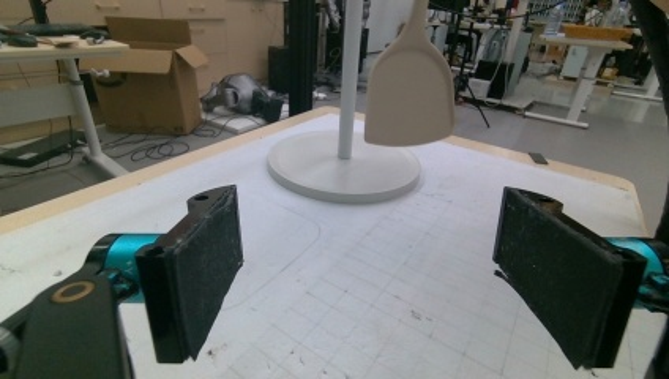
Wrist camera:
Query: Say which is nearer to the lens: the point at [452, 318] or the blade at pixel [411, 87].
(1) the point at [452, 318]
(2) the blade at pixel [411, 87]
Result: (1)
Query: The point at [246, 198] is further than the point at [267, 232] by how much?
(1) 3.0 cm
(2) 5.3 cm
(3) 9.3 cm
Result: (2)
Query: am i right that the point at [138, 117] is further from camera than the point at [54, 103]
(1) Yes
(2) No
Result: (1)
